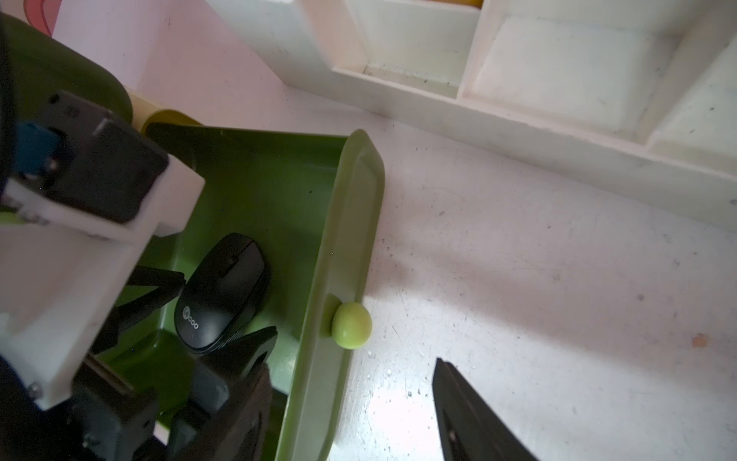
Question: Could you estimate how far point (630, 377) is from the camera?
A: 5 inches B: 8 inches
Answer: A

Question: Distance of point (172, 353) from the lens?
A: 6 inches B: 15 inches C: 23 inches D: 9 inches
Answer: D

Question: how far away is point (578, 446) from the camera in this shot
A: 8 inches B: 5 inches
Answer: B

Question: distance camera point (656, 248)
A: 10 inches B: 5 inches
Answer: B

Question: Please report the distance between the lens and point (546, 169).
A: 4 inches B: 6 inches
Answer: B

